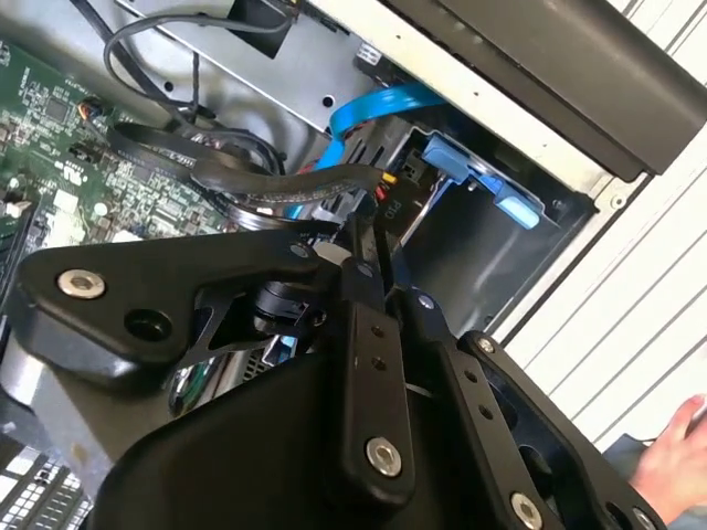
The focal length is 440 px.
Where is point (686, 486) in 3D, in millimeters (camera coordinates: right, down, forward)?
(428, 286, 555)

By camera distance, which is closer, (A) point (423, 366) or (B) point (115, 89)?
(A) point (423, 366)

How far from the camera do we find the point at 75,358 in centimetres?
6.5

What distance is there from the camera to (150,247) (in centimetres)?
8.7

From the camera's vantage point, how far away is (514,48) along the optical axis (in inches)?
4.91

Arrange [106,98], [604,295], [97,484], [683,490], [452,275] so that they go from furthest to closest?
[683,490]
[604,295]
[106,98]
[452,275]
[97,484]

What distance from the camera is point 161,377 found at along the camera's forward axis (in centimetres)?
6.9

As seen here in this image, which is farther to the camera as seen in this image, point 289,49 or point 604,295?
point 604,295

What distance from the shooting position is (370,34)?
0.123m

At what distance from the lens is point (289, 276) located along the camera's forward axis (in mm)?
105

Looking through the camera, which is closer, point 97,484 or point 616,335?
point 97,484

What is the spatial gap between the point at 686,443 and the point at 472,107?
2.083ft

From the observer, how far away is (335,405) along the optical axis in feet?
0.243

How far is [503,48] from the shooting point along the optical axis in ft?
0.409

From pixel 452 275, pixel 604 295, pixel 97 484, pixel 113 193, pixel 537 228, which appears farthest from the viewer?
pixel 604 295

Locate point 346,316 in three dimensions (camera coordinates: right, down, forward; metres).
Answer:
(-0.001, 0.012, 0.096)

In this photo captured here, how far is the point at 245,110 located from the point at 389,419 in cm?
25.0

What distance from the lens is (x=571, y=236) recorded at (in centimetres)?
15.4

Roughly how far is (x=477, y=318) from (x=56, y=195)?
275 millimetres

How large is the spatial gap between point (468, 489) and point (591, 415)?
405mm

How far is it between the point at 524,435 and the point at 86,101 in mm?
287

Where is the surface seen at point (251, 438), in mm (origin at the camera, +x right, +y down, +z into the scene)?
(-16, 27, 67)

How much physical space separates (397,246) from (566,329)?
272 mm
